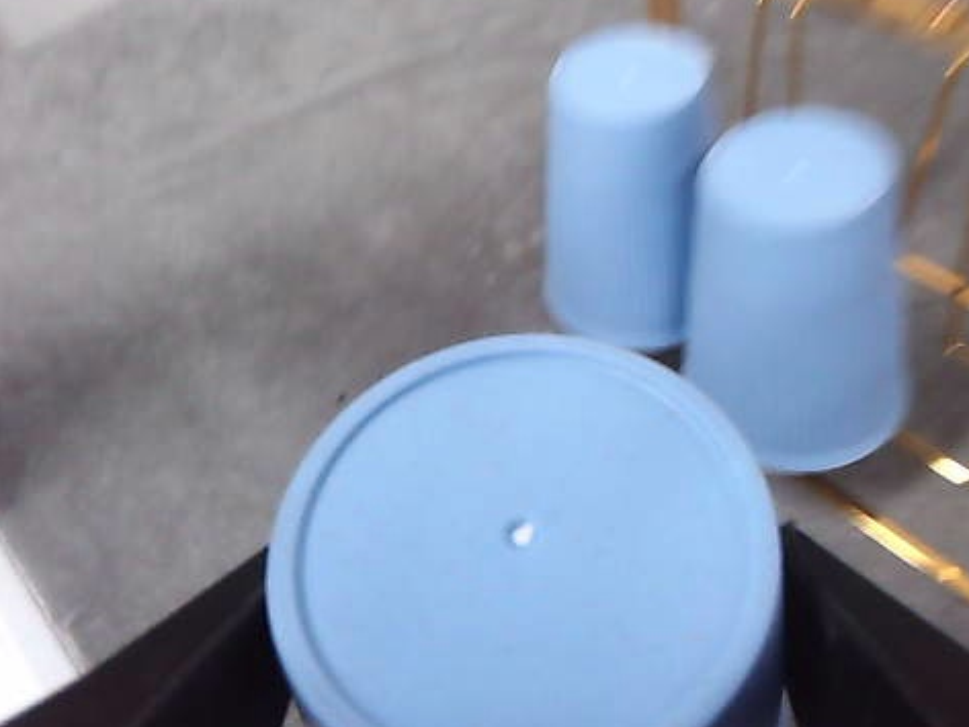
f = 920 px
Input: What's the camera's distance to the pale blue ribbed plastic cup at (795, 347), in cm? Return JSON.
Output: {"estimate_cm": 29.2}
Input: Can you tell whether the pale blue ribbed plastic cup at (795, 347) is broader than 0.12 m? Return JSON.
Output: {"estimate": false}
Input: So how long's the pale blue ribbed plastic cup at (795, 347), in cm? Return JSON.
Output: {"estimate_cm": 12.4}
